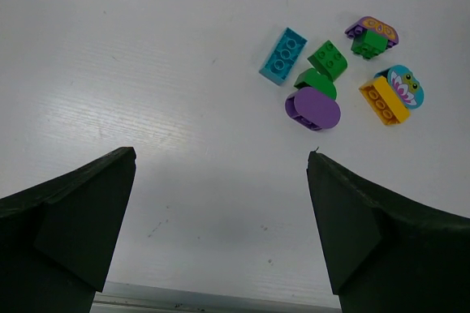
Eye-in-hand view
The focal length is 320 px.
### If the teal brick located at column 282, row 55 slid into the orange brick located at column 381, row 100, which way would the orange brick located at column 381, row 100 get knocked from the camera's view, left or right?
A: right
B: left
A

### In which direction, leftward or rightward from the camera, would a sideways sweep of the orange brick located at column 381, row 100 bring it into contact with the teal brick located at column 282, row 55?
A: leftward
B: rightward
A

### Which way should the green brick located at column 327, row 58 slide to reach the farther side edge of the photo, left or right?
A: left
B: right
A

